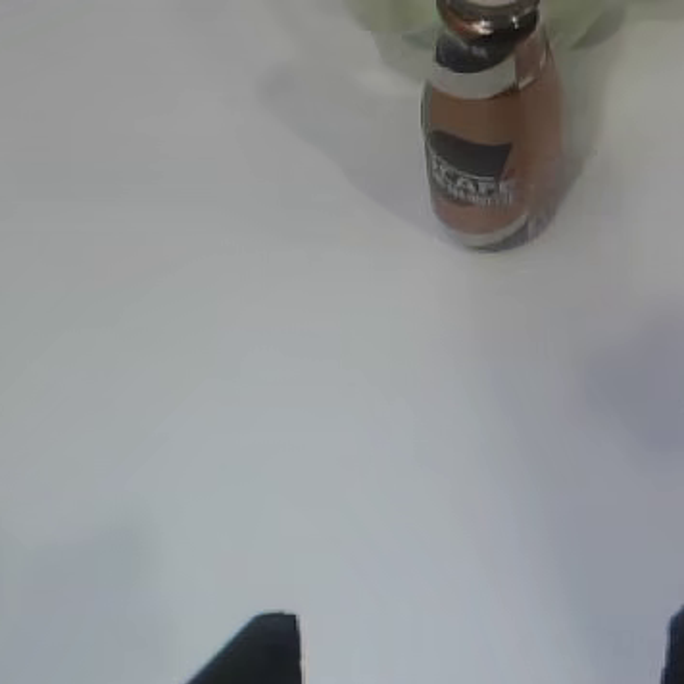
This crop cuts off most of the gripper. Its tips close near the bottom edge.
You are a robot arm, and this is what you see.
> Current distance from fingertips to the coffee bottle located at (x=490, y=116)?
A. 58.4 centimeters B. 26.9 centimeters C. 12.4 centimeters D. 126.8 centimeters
B.
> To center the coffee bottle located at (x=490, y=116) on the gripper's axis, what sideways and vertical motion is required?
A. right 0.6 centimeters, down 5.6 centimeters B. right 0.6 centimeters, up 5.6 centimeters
B.
